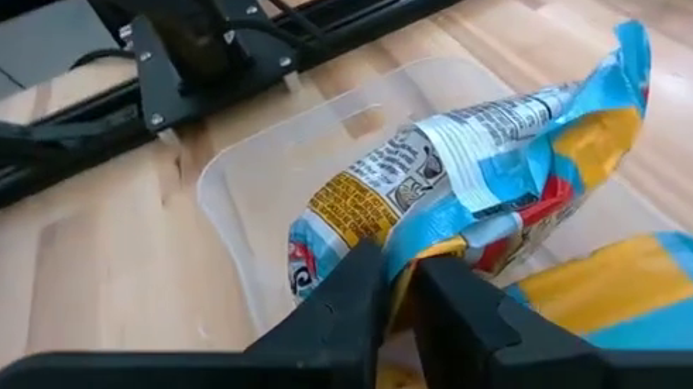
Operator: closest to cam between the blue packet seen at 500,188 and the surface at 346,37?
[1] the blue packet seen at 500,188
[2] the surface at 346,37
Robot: 1
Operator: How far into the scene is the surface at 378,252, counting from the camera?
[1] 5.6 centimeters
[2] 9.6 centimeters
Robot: 2
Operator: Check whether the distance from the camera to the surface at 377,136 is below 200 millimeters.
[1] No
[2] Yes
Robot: 1
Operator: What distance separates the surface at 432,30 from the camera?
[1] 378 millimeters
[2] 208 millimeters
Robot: 1
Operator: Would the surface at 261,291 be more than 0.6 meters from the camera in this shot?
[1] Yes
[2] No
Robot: 2
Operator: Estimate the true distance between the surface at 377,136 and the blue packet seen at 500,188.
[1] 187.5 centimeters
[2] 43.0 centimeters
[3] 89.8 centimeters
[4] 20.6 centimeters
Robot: 4
